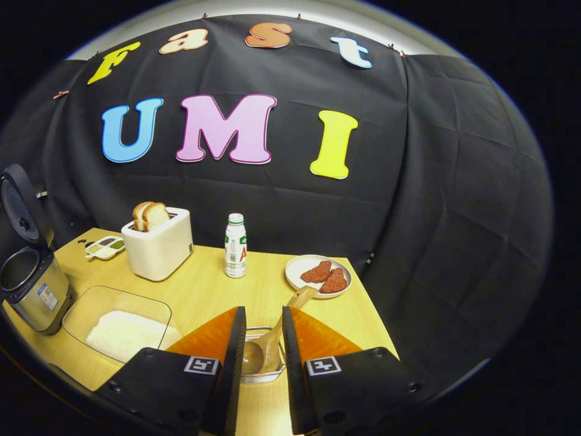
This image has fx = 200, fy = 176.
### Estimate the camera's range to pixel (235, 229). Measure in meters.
Approximately 0.469 meters.

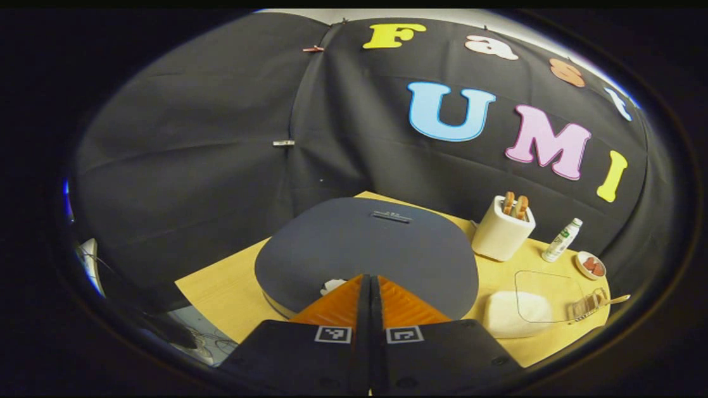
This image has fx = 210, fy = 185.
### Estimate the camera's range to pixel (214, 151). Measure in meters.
Approximately 0.726 meters.

